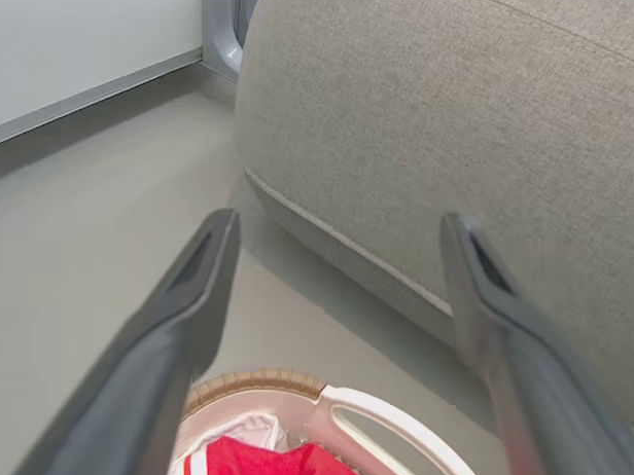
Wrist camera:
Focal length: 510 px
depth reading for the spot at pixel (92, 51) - 0.545 m.
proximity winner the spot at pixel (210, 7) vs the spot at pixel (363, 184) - The spot at pixel (363, 184).
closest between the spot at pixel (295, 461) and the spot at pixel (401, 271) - The spot at pixel (295, 461).
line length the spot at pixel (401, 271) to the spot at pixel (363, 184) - 0.080 m.
